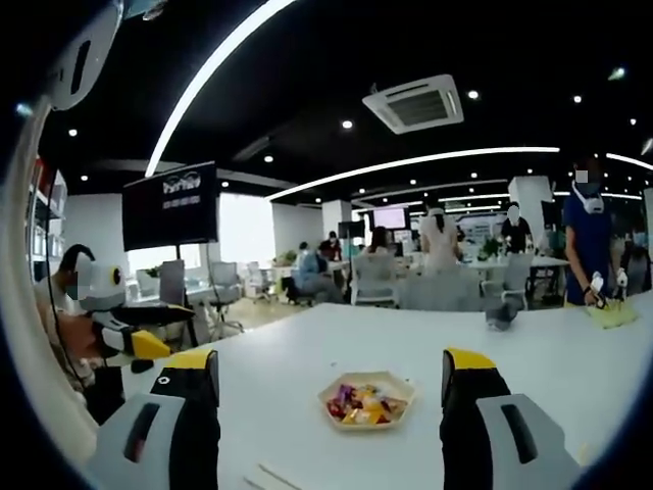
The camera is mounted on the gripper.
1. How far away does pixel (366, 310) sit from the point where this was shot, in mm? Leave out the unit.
1125
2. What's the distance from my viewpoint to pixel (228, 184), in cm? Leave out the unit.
455.7
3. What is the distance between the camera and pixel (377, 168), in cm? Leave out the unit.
431.2
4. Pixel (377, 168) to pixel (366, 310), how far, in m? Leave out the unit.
3.893
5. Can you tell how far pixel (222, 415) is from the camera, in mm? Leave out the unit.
334
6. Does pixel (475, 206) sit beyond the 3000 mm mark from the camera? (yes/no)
yes
